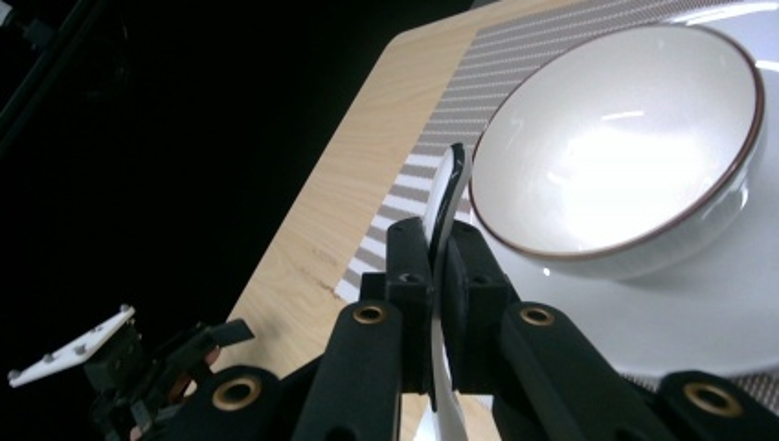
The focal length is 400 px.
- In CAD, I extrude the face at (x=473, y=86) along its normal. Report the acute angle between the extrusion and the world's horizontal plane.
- 89°
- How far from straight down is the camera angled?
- 55°
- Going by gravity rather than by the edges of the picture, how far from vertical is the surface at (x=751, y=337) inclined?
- 69°
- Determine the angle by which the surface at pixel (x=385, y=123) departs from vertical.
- 90°
